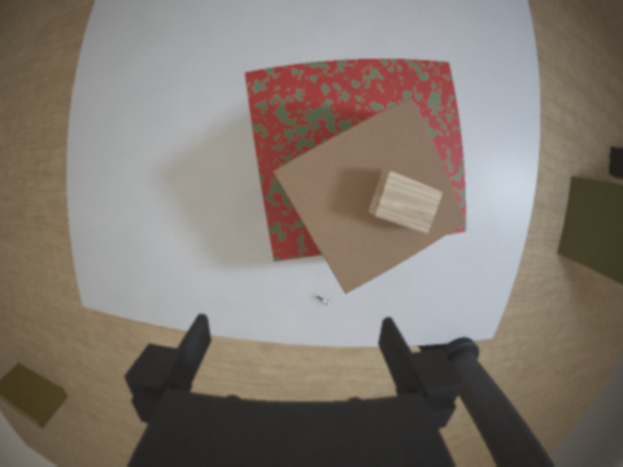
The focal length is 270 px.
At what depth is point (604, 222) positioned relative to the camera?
0.794 m

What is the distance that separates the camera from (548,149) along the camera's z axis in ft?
3.226

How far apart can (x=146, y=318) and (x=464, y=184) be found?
1.653 feet

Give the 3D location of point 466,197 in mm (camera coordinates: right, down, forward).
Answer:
(215, -49, 333)

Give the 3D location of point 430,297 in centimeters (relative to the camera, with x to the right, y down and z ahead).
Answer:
(17.5, 9.4, 36.7)

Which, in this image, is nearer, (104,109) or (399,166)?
(399,166)

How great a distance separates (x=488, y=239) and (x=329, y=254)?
0.275m

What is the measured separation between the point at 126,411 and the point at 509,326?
2480mm

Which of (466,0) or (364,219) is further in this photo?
(466,0)

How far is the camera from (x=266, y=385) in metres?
1.199

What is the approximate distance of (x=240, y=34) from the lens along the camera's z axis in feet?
0.870

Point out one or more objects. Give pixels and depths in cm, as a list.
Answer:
- box (349, 190): 22.8 cm
- block (405, 201): 21.2 cm

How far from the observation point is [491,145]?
31.7cm

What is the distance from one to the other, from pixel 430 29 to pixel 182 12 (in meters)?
0.334

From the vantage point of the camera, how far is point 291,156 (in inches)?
12.14

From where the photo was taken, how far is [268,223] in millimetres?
326

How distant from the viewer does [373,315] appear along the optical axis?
0.368 m

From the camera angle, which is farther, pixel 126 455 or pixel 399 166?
pixel 126 455
